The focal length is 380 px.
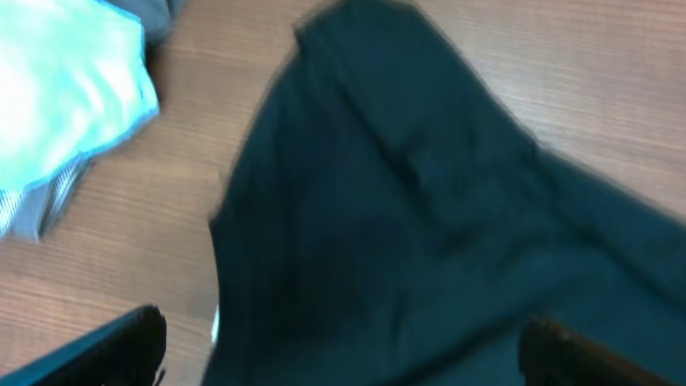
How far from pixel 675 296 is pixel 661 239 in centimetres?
4.8

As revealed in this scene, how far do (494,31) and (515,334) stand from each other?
0.241 meters

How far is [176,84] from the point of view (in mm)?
303

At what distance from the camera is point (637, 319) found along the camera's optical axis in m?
0.293

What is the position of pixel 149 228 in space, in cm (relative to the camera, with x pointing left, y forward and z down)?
(15.9, 30.7, 2.9)

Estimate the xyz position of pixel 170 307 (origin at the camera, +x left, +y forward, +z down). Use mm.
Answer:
(143, 308, 94)

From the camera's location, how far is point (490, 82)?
0.970 ft

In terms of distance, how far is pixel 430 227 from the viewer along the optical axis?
0.943 ft

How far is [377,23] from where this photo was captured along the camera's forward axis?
0.293 metres

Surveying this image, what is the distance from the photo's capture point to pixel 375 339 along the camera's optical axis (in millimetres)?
299

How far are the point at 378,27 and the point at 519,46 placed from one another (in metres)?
0.113

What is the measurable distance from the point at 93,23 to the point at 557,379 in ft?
0.976

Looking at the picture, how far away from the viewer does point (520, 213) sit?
0.929 ft

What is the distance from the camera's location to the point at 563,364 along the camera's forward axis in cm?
7.7

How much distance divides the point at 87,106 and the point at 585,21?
37.3cm

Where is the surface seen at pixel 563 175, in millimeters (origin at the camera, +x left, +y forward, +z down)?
(-171, 289, -13)

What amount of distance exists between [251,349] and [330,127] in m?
0.192

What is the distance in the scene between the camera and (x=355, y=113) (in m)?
0.292
